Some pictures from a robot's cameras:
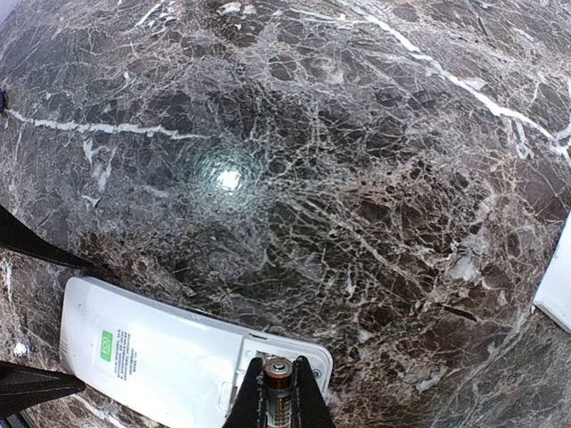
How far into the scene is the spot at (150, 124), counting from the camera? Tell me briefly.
Roughly 160 millimeters.
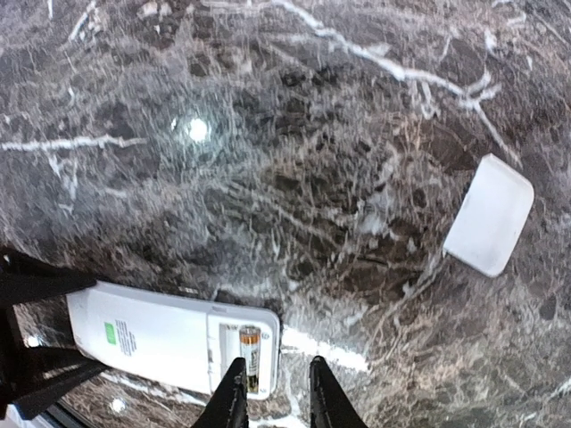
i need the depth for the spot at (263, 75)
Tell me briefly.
156 millimeters or so.
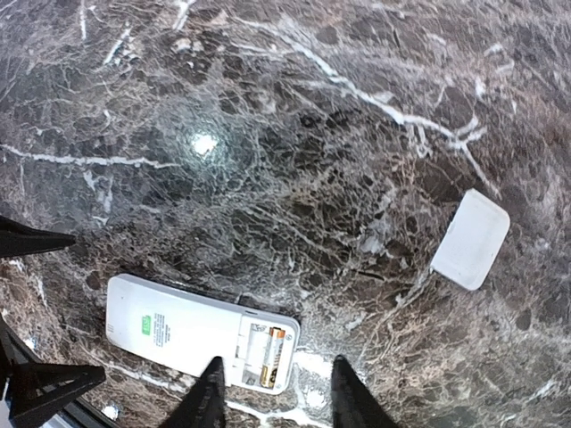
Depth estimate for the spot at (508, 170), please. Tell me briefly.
Close to 167 millimeters.
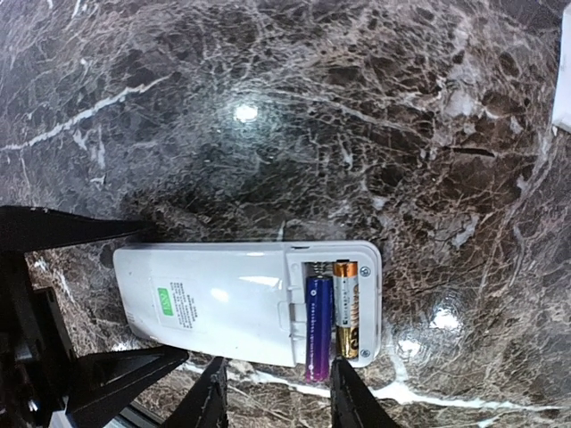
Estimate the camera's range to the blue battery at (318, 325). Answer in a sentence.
Its depth is about 113 millimeters.
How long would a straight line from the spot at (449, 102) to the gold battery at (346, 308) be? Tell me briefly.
~89 millimeters
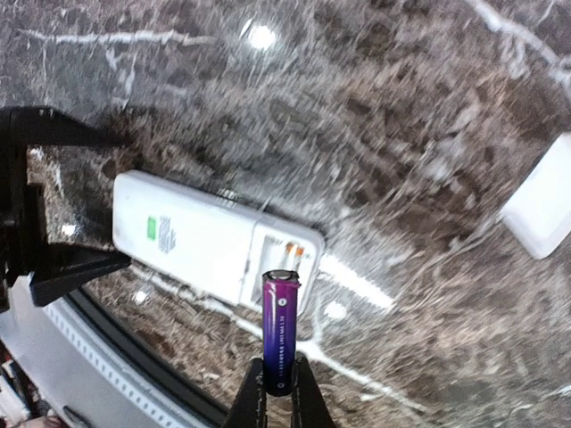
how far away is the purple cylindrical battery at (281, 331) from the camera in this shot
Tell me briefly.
82 millimeters.
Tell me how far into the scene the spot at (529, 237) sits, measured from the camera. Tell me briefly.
116 millimeters, roughly.
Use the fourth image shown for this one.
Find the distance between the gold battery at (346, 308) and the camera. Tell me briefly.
112 millimeters.
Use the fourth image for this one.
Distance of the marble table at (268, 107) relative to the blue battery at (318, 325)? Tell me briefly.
Roughly 92 millimeters.
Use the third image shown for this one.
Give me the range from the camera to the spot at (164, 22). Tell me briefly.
Close to 209 millimeters.
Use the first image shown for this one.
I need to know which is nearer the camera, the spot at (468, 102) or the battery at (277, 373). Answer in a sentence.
The battery at (277, 373) is nearer.
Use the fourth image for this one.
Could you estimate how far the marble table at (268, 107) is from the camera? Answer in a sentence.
That's 125 millimeters.
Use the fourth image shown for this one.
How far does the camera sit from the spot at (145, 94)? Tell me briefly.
Approximately 148 millimeters.
